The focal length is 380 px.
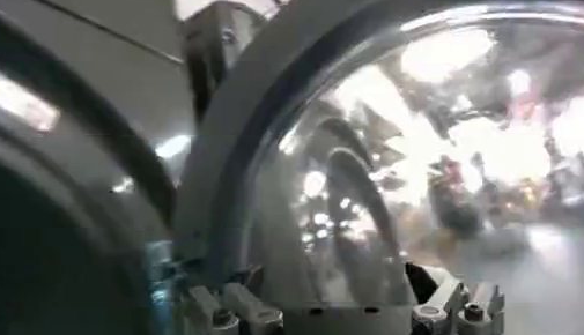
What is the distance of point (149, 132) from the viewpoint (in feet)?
1.412

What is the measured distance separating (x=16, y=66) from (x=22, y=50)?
0.015 metres

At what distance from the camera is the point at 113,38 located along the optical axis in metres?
0.435

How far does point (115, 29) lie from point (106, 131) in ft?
0.421

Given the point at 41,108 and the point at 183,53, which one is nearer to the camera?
the point at 41,108

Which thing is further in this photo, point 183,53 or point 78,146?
point 183,53

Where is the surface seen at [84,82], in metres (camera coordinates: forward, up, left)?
(0.368, 0.077, 0.189)

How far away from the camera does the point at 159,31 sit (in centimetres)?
50.3

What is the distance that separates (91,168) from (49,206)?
5.1cm

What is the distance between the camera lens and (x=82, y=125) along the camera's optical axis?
1.222 ft

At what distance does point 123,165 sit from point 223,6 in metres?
0.403

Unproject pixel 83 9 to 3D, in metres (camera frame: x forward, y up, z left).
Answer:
(0.413, 0.161, 0.211)

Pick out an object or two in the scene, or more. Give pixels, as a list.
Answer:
- domed door glass (471,177)

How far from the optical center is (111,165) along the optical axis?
1.253ft

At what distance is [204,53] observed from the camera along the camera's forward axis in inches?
26.62

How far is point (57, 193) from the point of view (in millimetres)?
332

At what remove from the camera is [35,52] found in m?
0.350
